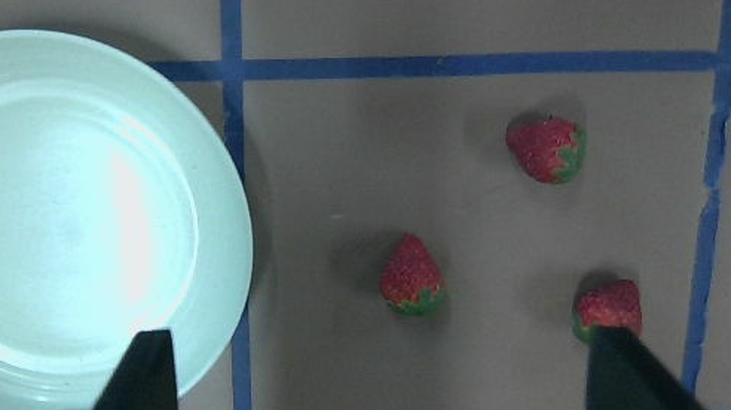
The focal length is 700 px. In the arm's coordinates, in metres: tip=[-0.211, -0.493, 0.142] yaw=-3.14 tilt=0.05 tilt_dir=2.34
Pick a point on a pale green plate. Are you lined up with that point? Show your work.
Pale green plate: at (45, 207)
Spot straight below the gripper: (349, 166)
Offset right in the image ≈ -0.148 m
Offset up in the image ≈ -0.016 m
Image right, in the arm's axes = (cos(yaw), sin(yaw)) = (cos(-3.14), sin(-3.14)) = (-1.000, -0.002)
Image up, in the arm's axes = (-sin(yaw), cos(yaw)) = (0.002, -1.000)
Move = offset right × image right + offset up × image up = -0.148 × (-1.000, -0.002) + (-0.016) × (0.002, -1.000) = (0.148, 0.016) m
New position = tip + move = (-0.211, -0.493) + (0.148, 0.016) = (-0.063, -0.477) m
Distance to move = √(0.148² + 0.016²) = 0.149 m
Lined up (within 0.02 m)? 0.149 ≥ 0.02, so no
